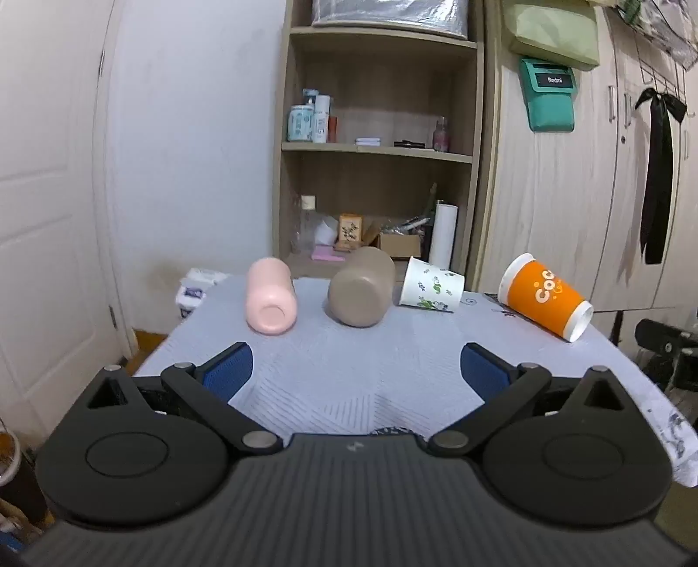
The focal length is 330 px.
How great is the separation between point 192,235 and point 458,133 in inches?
40.19

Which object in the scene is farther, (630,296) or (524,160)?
(630,296)

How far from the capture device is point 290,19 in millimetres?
609

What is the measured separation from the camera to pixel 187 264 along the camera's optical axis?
1207 mm

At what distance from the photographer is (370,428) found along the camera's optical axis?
235mm

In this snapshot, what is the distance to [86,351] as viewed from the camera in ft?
3.24

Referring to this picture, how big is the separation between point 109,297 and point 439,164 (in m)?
1.45

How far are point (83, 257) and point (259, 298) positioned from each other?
116.8cm

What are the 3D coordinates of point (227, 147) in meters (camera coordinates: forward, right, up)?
(1.059, -0.453, 0.441)

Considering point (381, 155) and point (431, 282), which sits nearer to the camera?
point (431, 282)

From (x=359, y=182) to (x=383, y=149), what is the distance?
29.1 cm

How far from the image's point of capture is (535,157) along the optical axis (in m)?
0.64

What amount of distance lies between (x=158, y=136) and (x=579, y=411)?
1387 millimetres

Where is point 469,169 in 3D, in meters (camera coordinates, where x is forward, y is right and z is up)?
(0.738, 0.287, 0.246)

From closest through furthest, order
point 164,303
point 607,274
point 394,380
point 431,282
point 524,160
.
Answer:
point 394,380 → point 431,282 → point 524,160 → point 607,274 → point 164,303

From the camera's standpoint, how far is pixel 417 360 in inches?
13.09

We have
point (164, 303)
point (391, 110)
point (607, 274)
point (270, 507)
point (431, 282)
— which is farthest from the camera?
point (164, 303)

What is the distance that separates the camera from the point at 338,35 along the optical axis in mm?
651

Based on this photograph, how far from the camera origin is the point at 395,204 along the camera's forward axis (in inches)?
40.66

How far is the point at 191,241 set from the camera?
1.17 meters

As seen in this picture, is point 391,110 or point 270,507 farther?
point 391,110

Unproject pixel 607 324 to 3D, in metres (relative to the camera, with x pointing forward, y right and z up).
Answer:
(0.785, 0.808, -0.174)

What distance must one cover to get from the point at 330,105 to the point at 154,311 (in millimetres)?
1172
